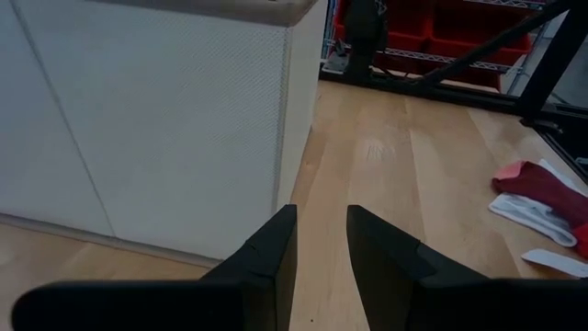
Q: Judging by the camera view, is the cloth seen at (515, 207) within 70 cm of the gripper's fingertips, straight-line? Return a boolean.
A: True
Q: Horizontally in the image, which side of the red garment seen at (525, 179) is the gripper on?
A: Left.
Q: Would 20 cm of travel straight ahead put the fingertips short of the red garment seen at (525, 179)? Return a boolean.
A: True
